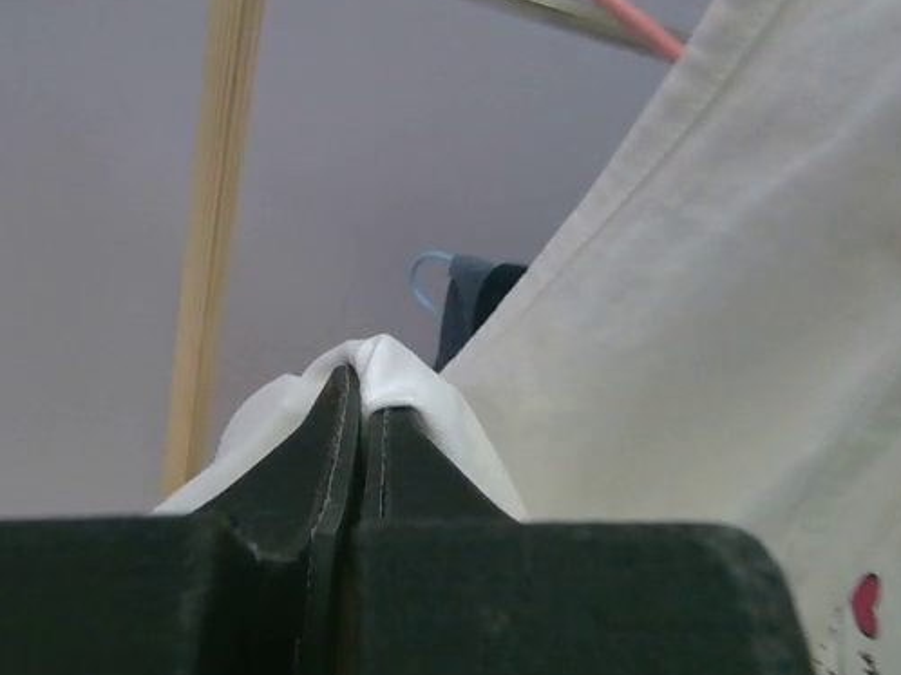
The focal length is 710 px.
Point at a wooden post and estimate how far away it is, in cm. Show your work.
Position in the image: (241, 29)
Endpoints: (194, 174), (239, 180)
Apparent size = √((239 − 194)² + (180 − 174)²) = 45 px
Real size ≈ 1.8 cm
Distance from the camera = focal length × real size / apparent size = 710 × 1.8 / 45 = 28.4 cm
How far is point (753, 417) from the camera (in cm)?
16.7
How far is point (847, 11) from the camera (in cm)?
13.3
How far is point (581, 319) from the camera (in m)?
0.169
